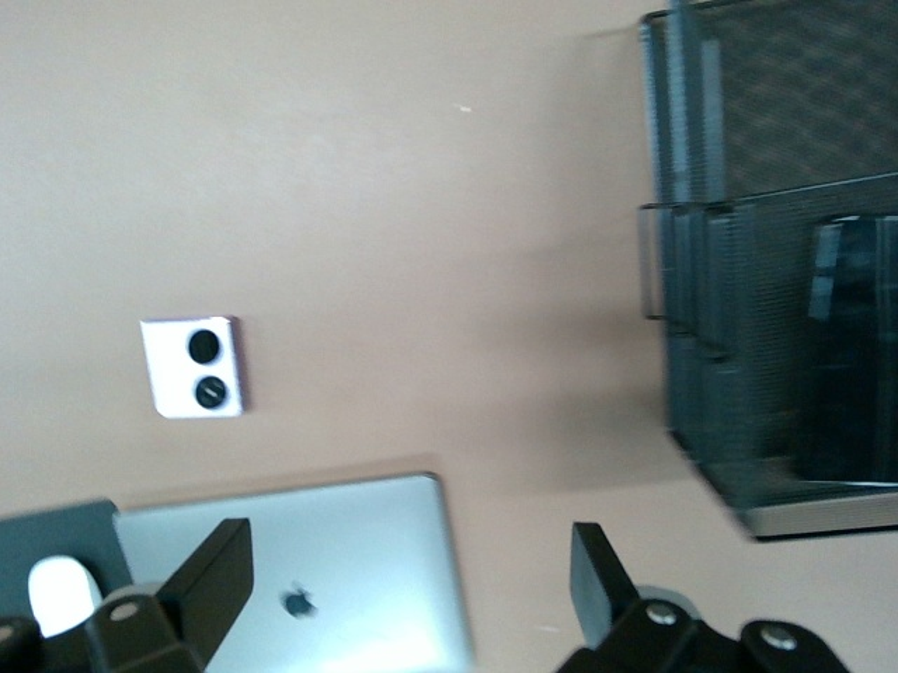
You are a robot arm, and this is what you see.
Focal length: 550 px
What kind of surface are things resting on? They are resting on a plain, light beige surface.
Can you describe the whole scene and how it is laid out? A closed silver laptop with an apple logo lies at the bottom left, beside a white mouse on a dark pad. Above it is a small pale square object with two round black spots, and a dark mesh organizer stands on the right. Two black gripper fingers reach in from the bottom edge.
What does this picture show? It shows a closed silver laptop, a white mouse on a dark pad, a small pale square object with two black circles, and a dark mesh organizer, with black gripper parts along the bottom edge.
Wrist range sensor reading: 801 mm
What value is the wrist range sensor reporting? The wrist range sensor reports 801 mm.
If the gripper moves 60 centimeters in the direction it points, is it still short of the laptop at pixel (x=407, y=575), or not? Write 1 for yes and 0 for no. 0
